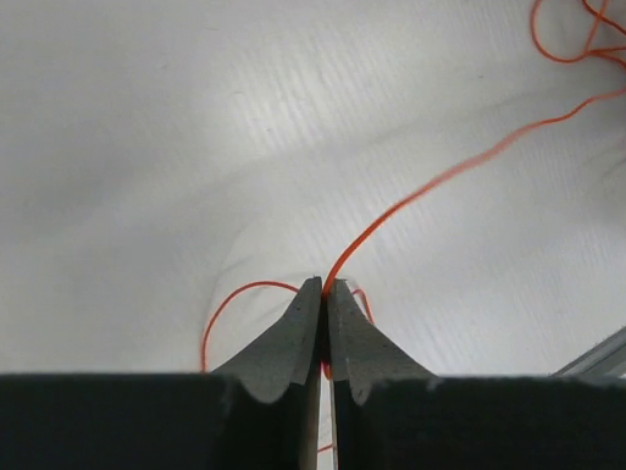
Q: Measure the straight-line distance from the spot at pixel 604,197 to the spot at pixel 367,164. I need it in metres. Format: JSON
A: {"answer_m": 0.177}
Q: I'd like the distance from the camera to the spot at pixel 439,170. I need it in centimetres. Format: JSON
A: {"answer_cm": 28.6}
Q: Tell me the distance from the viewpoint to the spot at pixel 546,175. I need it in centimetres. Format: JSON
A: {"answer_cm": 30.5}
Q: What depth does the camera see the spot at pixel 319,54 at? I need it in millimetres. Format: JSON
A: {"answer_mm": 254}
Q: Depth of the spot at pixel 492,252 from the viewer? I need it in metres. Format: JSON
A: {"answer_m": 0.311}
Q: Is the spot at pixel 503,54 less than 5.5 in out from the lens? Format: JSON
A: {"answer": false}
